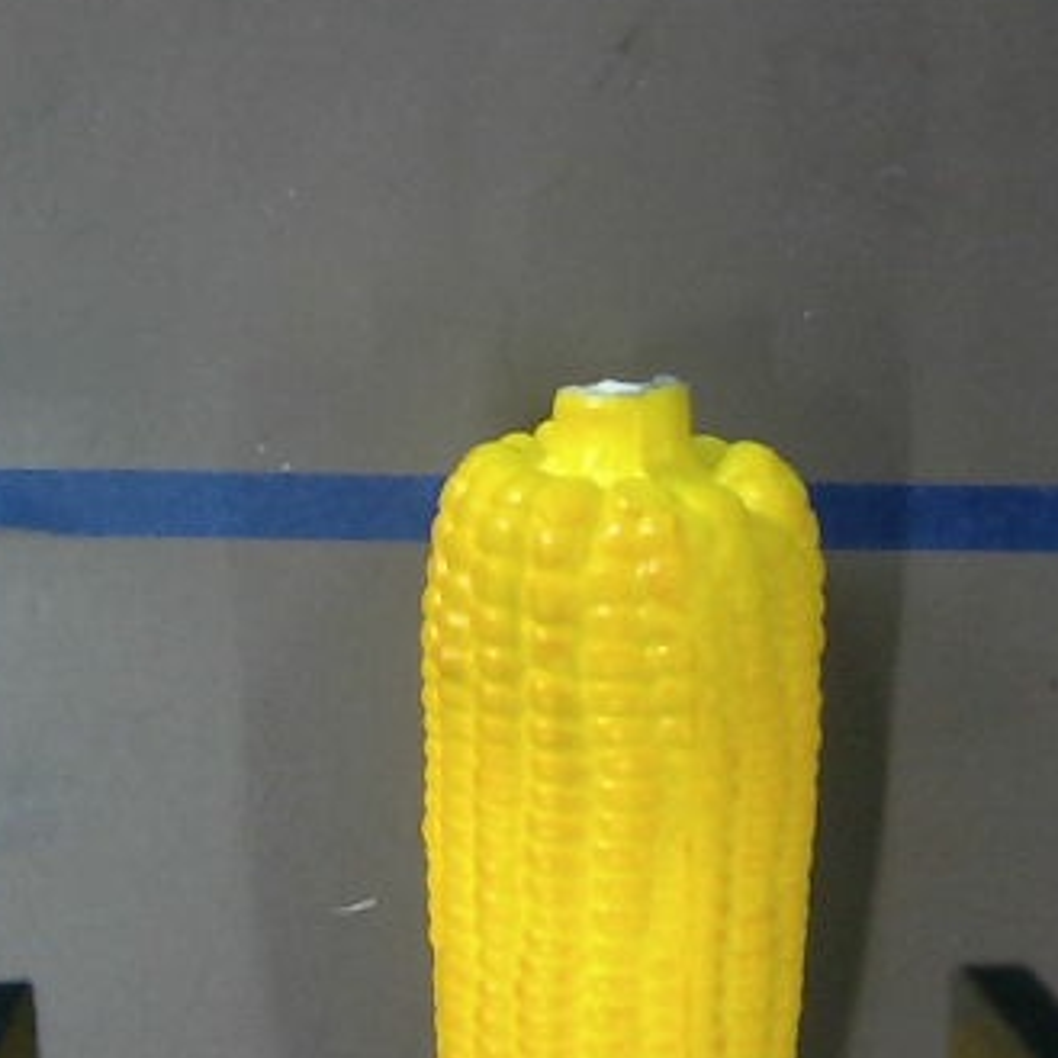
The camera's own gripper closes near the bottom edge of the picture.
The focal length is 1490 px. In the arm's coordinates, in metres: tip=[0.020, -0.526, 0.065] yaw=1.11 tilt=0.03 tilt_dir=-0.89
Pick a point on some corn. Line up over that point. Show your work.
Corn: at (628, 570)
Going straight down, the gripper lands at: (472, 901)
Gap right in the picture ≈ 0.018 m
Gap up in the picture ≈ 0.044 m
Picture right, in the arm's axes = (cos(yaw), sin(yaw)) = (cos(1.11), sin(1.11)) = (0.445, 0.896)
Picture up, in the arm's axes = (-sin(yaw), cos(yaw)) = (-0.896, 0.445)
Move = gap right × picture right + gap up × picture up = 0.018 × (0.445, 0.896) + 0.044 × (-0.896, 0.445) = (-0.031, 0.036) m
Target = tip + move = (0.020, -0.526) + (-0.031, 0.036) = (-0.011, -0.490) m
Distance to move = √((-0.031)² + 0.036²) = 0.048 m
Lined up to begin with (within 0.02 m)? 0.048 ≥ 0.02, so no
